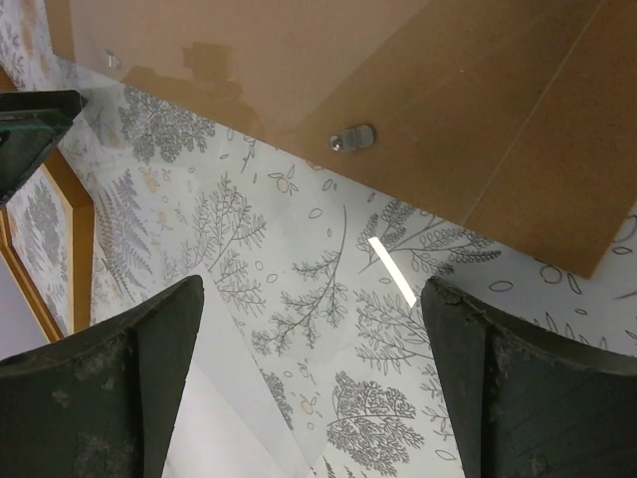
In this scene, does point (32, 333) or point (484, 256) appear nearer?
point (484, 256)

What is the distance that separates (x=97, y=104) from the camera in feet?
1.005

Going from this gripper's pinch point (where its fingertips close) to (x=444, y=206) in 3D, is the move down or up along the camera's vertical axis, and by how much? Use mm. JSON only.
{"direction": "up", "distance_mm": 30}

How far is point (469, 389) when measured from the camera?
0.351 ft

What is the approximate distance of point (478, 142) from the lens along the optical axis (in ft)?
0.409

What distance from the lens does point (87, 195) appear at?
0.377 m

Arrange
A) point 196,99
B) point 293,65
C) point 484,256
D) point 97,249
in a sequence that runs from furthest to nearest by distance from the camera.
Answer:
point 97,249 → point 196,99 → point 293,65 → point 484,256

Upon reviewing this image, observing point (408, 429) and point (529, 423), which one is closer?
point (529, 423)

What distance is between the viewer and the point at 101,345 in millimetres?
84

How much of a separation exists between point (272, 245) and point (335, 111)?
3.26 inches

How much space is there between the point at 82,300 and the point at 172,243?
0.883 feet

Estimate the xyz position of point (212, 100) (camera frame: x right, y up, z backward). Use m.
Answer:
(-0.056, 0.075, -0.208)

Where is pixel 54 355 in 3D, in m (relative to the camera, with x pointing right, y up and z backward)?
(-0.053, -0.023, -0.078)

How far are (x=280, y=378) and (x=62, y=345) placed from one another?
175mm

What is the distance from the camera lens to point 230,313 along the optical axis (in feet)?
0.859

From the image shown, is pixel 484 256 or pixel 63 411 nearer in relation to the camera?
pixel 63 411

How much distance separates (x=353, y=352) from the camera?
192 mm

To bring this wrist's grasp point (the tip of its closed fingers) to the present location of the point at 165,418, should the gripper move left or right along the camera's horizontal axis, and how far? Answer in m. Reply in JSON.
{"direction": "left", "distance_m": 0.043}

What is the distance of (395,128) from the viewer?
14.2 cm

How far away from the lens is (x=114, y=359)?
8.5 centimetres

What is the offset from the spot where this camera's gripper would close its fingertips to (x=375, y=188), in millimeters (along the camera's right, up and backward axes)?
(26, 38, -6)

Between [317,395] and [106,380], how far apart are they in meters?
0.160

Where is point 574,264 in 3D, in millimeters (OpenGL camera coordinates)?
(78, -7, -116)

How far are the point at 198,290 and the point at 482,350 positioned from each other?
0.102 meters

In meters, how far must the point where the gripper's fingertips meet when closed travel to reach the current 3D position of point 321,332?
0.063

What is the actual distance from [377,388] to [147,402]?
118 millimetres

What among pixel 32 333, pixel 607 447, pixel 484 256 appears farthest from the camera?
pixel 32 333
